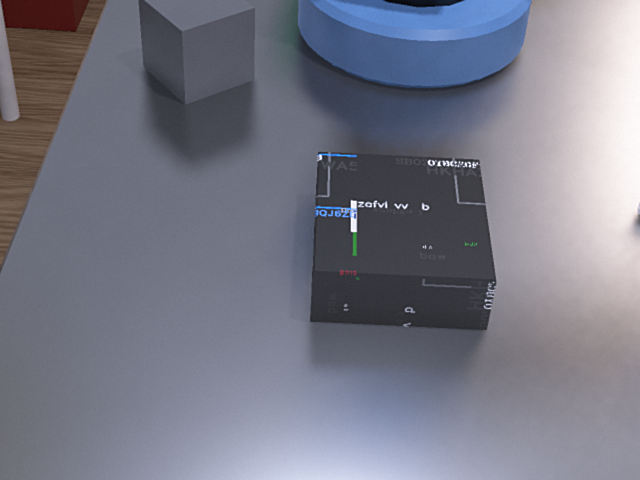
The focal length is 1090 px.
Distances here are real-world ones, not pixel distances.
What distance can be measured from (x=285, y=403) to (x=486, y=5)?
26.8 centimetres

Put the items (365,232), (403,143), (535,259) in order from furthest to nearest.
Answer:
(403,143) → (535,259) → (365,232)

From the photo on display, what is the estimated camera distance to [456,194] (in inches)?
18.32

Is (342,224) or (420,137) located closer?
(342,224)

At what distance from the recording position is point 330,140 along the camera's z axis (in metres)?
0.539

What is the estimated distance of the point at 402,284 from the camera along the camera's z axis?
0.428 metres

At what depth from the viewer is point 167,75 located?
56.2 cm

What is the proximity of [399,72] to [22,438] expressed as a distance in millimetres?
278

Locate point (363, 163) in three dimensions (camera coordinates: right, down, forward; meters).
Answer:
(0.019, -0.033, 0.479)

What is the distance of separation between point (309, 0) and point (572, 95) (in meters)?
0.148

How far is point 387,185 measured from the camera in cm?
46.8

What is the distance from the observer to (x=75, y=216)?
48.8cm

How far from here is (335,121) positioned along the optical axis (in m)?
0.552

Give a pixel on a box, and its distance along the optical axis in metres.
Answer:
(401, 242), 0.440 metres

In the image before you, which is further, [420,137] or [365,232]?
[420,137]

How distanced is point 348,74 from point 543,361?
21.7 centimetres

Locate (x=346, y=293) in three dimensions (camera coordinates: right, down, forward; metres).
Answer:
(0.010, 0.021, 0.432)

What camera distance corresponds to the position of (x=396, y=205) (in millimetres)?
458
